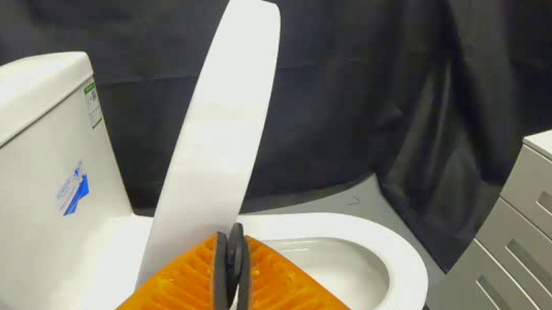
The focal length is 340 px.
**Which has more distance from the camera: the point at (445, 239) or the point at (480, 284)?**
point at (445, 239)

**The point at (262, 173) vs the point at (288, 20): how much deeper into the scene is the first? (Unit: centimetres) Leave out the unit.**
22

**Tell me the distance from the camera to the black cloth wall at (496, 20). (Unit: centimetres) Leave out the unit.**
82

**depth of the point at (417, 60)
(Unit: centimetres) Leave out the unit.**
111

**Estimate depth: the point at (506, 141). (Unit: centimetres) Leave out the unit.**
90

**I want to know how far the point at (450, 213) is from the camera. (Unit: centimetres) Leave out the unit.**
105

